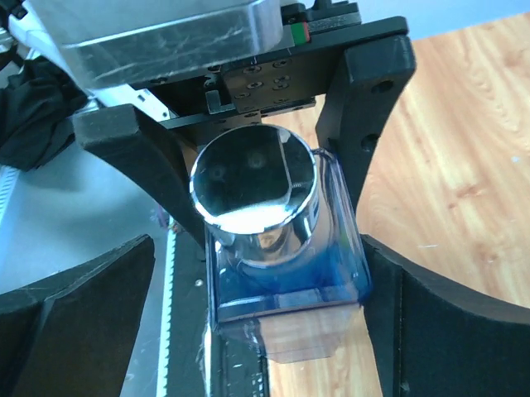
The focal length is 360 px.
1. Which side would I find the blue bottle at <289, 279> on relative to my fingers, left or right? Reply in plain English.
The blue bottle at <289, 279>? right.
